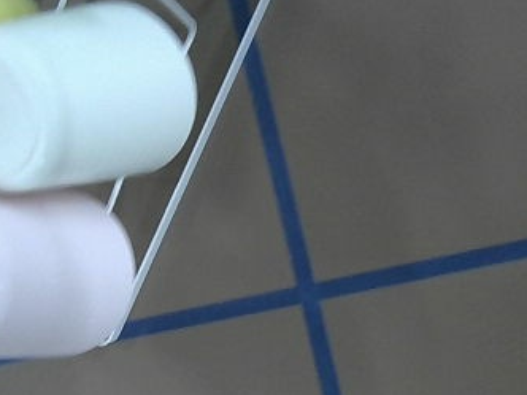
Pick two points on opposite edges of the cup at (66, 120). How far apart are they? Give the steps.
Real span: about 6.3 cm
Endpoints: (45, 13), (79, 184)
Span in the image = sqrt((79 - 45)^2 + (184 - 13)^2) = 174 px
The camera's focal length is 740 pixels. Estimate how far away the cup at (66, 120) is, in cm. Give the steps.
Depth = focal length * real span / span in the image = 740 * 6.3 / 174 = 26.8 cm
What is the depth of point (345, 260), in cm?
38.8
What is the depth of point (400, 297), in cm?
38.4
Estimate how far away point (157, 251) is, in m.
0.403
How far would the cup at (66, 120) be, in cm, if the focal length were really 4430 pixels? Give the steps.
Depth = focal length * real span / span in the image = 4430 * 6.3 / 174 = 160.4 cm
